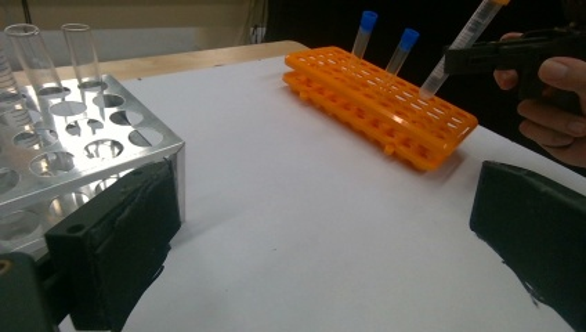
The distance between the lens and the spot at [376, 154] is 35.7 centimeters.
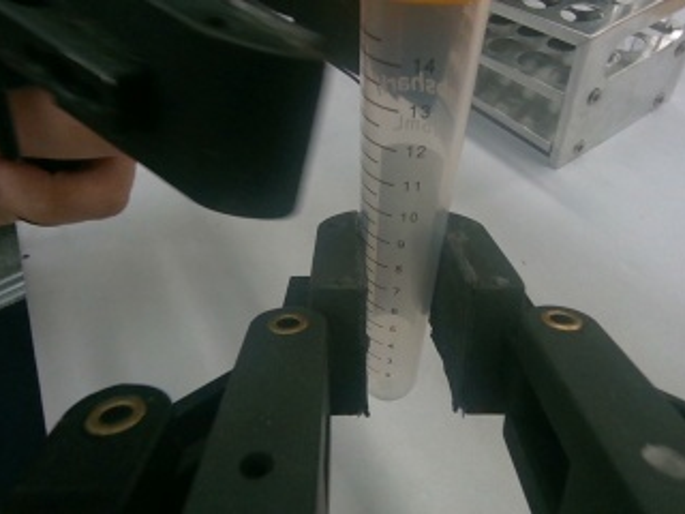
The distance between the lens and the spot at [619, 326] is 18.5 centimeters.
